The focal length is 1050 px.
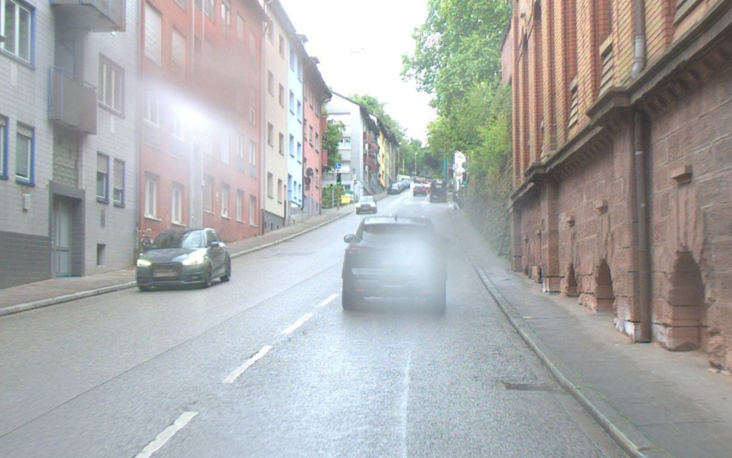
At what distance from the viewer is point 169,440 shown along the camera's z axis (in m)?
7.38

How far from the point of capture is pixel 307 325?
51.0 feet

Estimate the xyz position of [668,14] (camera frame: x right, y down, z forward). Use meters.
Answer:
(3.49, -2.35, 12.03)

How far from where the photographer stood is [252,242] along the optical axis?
49.5 metres

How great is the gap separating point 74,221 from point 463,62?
170 feet

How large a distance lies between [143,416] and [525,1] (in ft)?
70.6

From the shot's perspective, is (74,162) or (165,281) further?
(74,162)

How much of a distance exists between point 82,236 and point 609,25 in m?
16.9

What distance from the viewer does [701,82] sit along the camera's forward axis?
10474 mm

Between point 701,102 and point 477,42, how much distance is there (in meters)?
66.4

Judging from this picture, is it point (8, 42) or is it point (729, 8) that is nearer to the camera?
point (729, 8)

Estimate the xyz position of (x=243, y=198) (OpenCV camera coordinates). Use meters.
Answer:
(-6.14, -1.47, 52.54)

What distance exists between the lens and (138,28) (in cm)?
3379

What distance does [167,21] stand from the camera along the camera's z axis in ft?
123

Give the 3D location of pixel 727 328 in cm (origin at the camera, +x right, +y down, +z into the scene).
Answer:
(341, 90, 987)

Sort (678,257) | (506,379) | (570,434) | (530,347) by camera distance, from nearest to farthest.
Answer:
1. (570,434)
2. (506,379)
3. (678,257)
4. (530,347)

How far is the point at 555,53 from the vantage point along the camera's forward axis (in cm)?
2122

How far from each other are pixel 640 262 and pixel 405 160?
17.8 feet

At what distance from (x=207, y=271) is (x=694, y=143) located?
15.8 meters

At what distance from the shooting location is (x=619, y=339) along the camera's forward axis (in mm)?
13041

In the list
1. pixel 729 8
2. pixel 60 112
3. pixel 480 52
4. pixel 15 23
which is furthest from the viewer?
pixel 480 52

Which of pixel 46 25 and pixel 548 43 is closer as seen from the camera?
pixel 548 43

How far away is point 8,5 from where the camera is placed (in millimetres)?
26287
